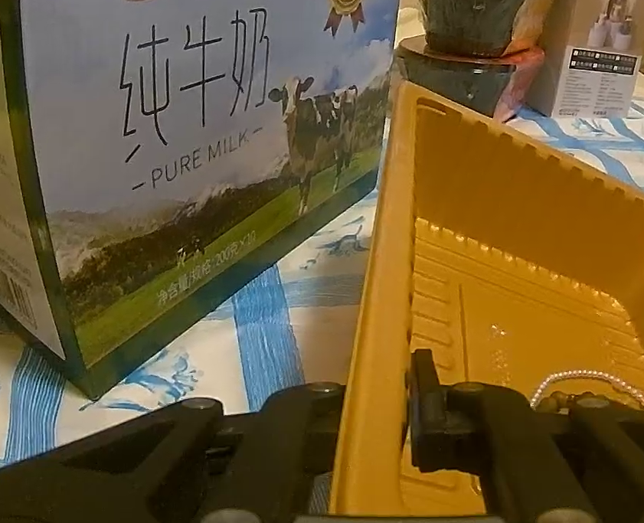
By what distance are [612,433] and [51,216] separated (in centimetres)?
19.1

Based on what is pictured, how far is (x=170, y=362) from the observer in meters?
0.269

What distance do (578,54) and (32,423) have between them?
25.35 inches

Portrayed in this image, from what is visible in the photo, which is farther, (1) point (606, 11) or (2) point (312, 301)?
(1) point (606, 11)

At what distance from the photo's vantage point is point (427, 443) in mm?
105

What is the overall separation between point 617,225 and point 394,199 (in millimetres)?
187

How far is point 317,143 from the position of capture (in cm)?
33.5

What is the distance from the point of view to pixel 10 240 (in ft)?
0.721

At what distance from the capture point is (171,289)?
27.0 cm

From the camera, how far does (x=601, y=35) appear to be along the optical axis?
1.903 ft

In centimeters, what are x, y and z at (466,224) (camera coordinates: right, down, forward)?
(8.4, -2.1, 32.5)

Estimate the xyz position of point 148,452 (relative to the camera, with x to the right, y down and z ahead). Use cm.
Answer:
(-2.6, 2.8, 8.0)

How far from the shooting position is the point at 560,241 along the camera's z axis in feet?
1.047

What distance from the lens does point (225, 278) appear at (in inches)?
11.98

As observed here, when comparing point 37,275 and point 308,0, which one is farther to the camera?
point 308,0

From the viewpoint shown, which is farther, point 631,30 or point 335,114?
point 631,30

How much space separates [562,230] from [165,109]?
0.231 m
